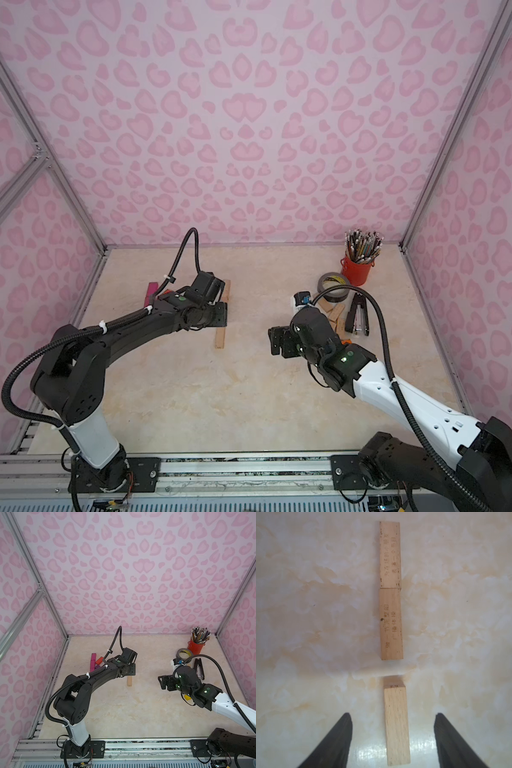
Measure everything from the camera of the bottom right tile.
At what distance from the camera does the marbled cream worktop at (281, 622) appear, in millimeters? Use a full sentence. The distance between the lens and the marbled cream worktop at (281, 622) is 171 mm.
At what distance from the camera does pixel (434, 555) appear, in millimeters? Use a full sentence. The distance between the lens and pixel (434, 555) is 181 mm.
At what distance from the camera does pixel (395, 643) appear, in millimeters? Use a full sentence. The distance between the lens and pixel (395, 643) is 158 mm.
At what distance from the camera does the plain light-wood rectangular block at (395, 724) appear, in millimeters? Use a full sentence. The distance between the lens and the plain light-wood rectangular block at (395, 724) is 154 mm.
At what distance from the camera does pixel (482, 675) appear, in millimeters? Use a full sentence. The distance between the lens and pixel (482, 675) is 172 mm.
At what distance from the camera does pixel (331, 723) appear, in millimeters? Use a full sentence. The distance between the lens and pixel (331, 723) is 164 mm.
